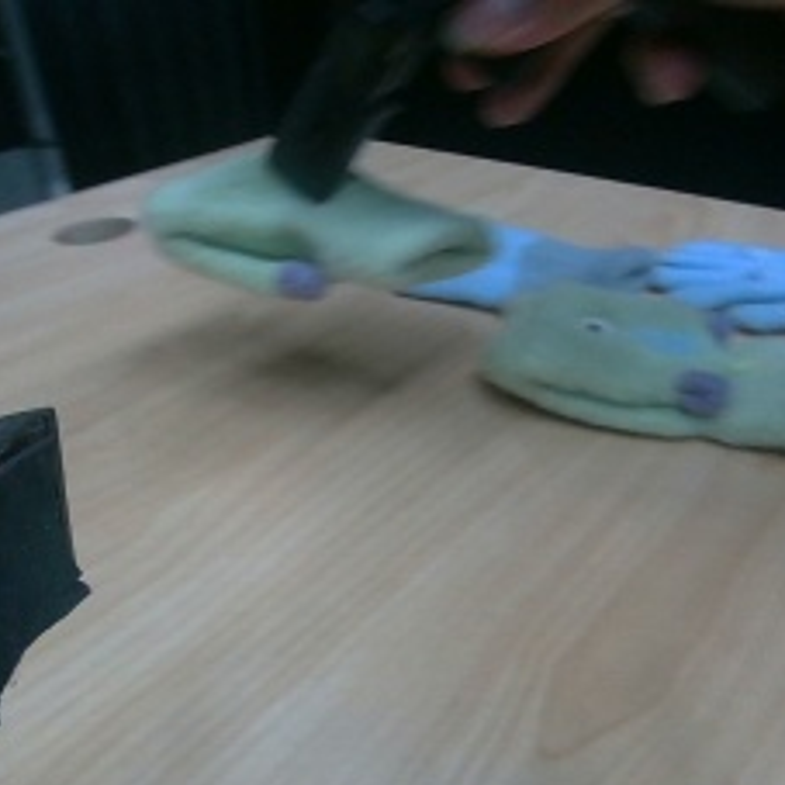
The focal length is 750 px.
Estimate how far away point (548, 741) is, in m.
0.16
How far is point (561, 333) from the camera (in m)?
0.26
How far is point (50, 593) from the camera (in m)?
0.09
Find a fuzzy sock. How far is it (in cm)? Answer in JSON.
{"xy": [278, 243], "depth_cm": 23.8}
